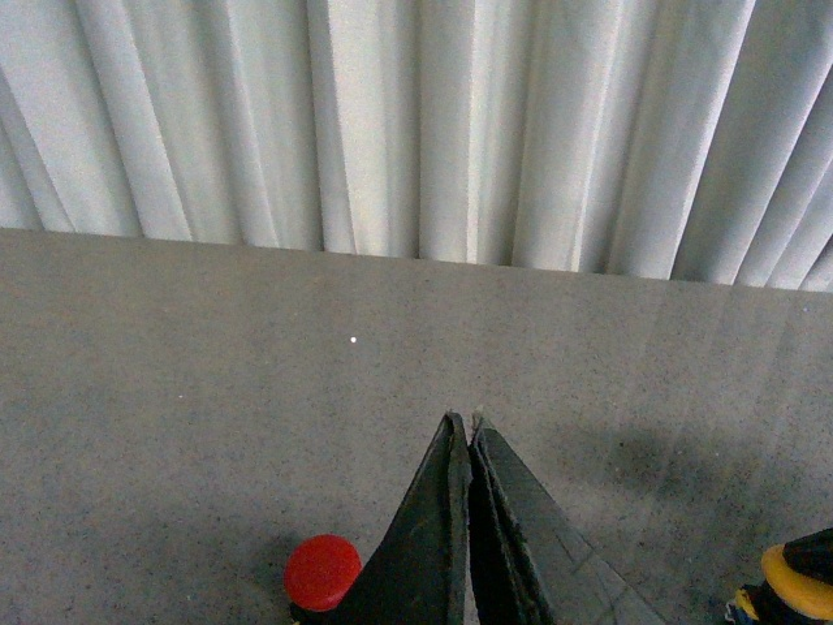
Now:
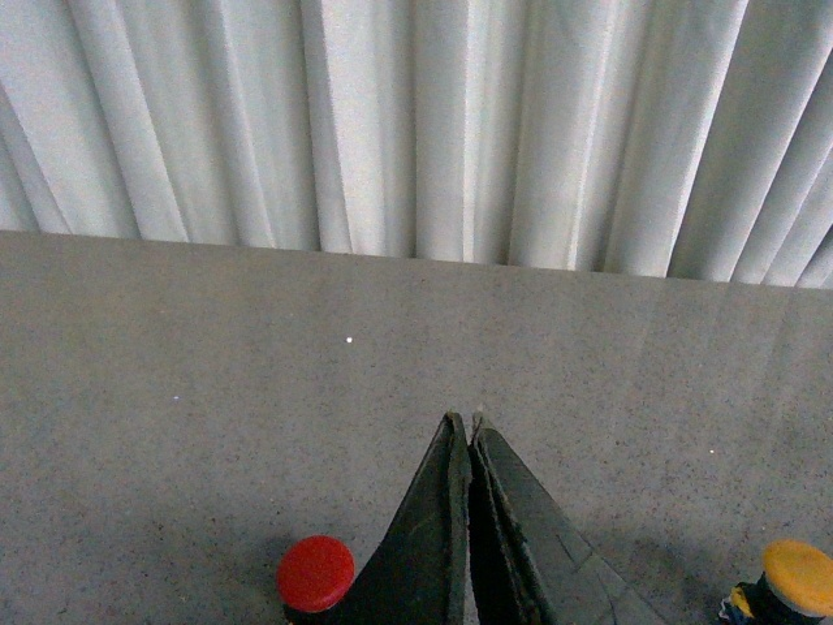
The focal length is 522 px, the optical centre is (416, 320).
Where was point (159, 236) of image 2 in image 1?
[163, 234]
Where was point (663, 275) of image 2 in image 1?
[666, 277]
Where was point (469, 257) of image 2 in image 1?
[472, 257]
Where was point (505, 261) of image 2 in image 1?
[509, 262]
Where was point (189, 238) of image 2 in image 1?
[193, 237]
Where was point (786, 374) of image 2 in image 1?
[790, 377]
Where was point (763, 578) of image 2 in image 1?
[766, 580]
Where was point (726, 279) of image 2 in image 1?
[730, 281]
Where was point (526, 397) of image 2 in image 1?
[530, 398]
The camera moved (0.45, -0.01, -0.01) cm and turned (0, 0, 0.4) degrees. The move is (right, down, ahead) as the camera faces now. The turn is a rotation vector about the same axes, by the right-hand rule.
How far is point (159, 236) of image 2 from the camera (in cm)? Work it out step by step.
Match in image 1: (163, 234)
Lens distortion: small
Without the rotation = (163, 234) rotated by (0, 0, -0.4) degrees = (162, 236)
Shift in x = 162 - 159 = 3 px, too small to triangulate
Estimated depth ~ 73.9 cm
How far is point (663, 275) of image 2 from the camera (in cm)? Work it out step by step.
Match in image 1: (666, 277)
Lens distortion: small
Without the rotation = (666, 277) rotated by (0, 0, -0.4) degrees = (666, 275)
Shift in x = 666 - 663 = 3 px, too small to triangulate
Estimated depth ~ 69.9 cm
